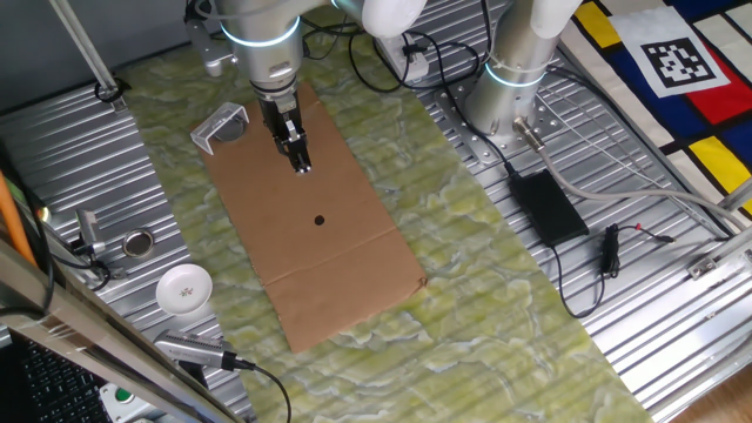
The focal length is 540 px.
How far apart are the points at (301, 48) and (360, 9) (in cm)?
14.3
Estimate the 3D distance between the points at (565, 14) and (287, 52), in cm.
51.5
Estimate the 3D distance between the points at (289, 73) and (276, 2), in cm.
12.2
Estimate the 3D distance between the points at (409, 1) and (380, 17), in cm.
4.1
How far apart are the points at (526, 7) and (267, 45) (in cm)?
47.7
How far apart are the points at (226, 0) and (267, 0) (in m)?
0.05
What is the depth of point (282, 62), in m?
0.72
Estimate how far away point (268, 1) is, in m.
0.63
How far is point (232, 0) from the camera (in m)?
0.62
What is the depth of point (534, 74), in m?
1.06
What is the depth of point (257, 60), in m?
0.70
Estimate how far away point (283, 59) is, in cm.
71.4
